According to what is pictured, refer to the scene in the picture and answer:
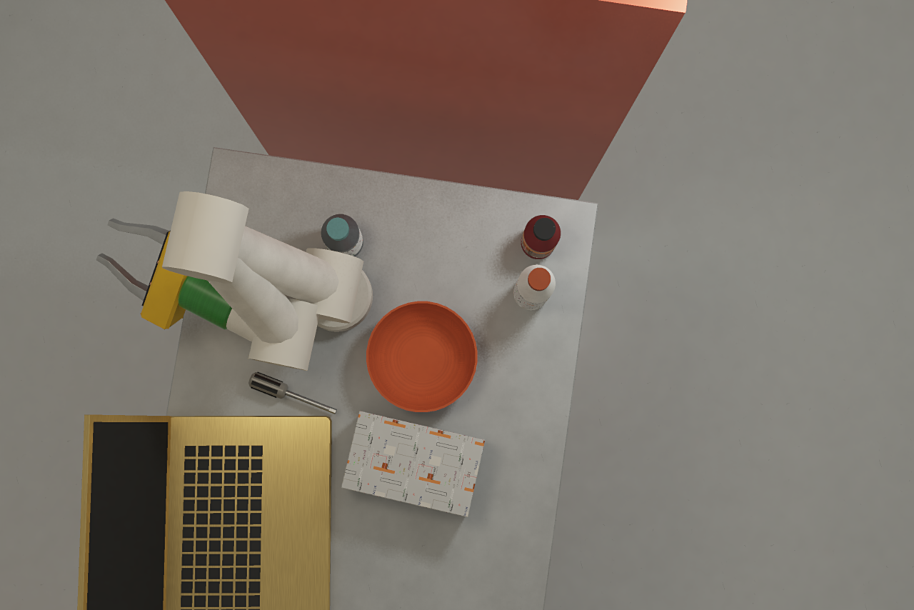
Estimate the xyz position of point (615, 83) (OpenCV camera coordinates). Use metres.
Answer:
(0.202, -0.282, 1.363)

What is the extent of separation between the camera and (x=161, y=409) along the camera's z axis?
2461 mm

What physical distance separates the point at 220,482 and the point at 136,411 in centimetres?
102.1

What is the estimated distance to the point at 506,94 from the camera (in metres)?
1.471

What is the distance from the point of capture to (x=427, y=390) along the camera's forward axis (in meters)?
1.543

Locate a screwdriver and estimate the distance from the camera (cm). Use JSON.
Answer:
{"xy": [280, 390], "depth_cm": 152.6}

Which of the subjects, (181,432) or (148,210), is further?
(148,210)

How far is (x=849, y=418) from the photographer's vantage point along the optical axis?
247.0 cm

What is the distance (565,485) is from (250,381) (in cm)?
111.2

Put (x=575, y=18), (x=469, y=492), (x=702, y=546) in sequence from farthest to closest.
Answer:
1. (x=702, y=546)
2. (x=469, y=492)
3. (x=575, y=18)

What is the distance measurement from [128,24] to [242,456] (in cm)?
144.7

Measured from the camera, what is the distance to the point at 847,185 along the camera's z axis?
2531 mm

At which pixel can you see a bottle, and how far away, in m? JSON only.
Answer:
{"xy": [534, 287], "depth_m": 1.413}

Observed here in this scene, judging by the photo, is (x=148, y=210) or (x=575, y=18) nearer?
(x=575, y=18)

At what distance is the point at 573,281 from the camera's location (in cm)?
157.0

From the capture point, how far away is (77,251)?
2.501 metres

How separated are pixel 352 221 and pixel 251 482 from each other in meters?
0.398

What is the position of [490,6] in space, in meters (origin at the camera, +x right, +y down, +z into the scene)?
(0.036, -0.328, 1.172)

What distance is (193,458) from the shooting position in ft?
5.006
